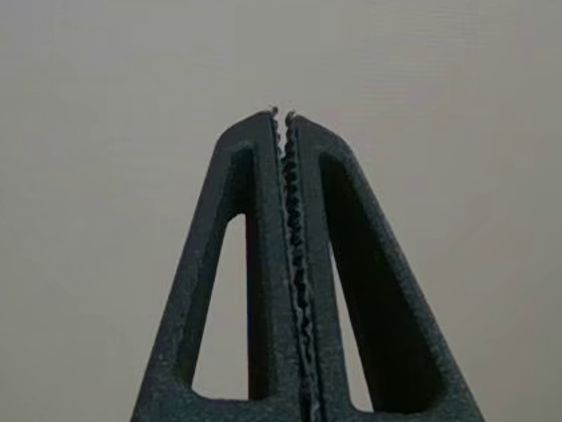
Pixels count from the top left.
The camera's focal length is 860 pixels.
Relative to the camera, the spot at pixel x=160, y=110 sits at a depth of 521 millimetres.
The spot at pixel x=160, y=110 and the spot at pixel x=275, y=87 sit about 71 millimetres from each other.
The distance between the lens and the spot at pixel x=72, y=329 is 629 millimetres.
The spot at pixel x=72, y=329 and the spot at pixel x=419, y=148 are 281 millimetres apart.
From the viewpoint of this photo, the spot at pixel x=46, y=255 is 580 millimetres away.
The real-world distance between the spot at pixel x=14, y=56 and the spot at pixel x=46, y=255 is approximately 154 millimetres.
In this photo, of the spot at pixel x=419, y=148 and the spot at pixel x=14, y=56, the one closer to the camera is the spot at pixel x=14, y=56.
